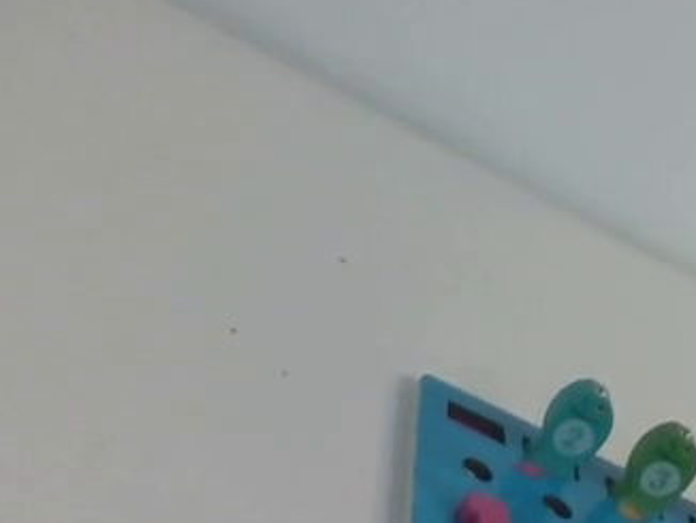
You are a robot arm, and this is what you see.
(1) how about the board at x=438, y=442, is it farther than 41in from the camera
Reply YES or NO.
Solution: NO
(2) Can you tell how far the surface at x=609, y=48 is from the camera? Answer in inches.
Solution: Looks like 25.9in.
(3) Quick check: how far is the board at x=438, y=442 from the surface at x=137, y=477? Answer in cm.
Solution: Somewhere around 11.7cm.
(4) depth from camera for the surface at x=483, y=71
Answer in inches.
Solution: 26.3in, roughly.
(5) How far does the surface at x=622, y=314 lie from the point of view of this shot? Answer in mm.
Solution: I'd say 624mm.
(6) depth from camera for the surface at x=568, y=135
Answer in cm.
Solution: Depth: 67.9cm.
